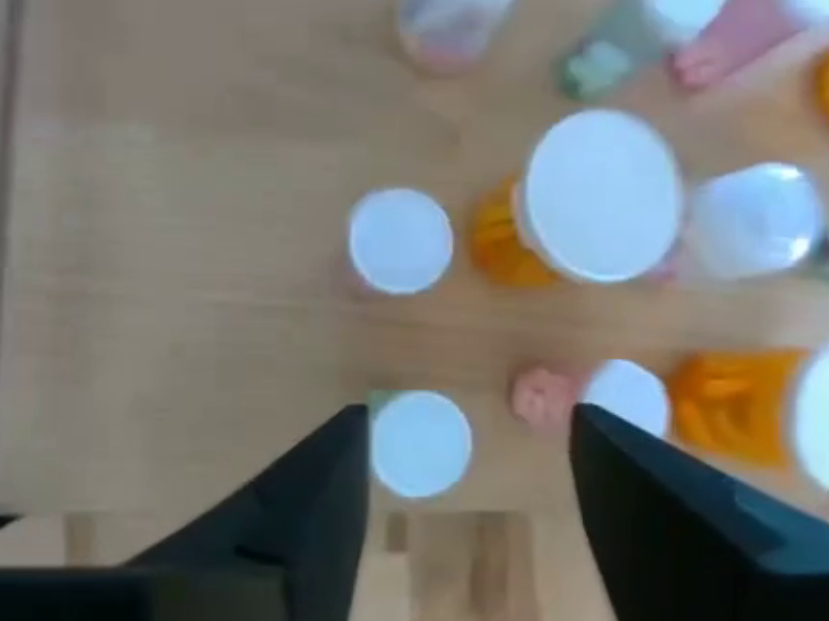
Per the wrist feed, pointing the jaws at the bottles at pixel (602,193) needs a move up.
Lining my fingers up with the bottles at pixel (602,193) takes a sideways move of 1.3 inches to the right.
The axial distance from the jaws to the bottles at pixel (602,193) is 2.4 inches.
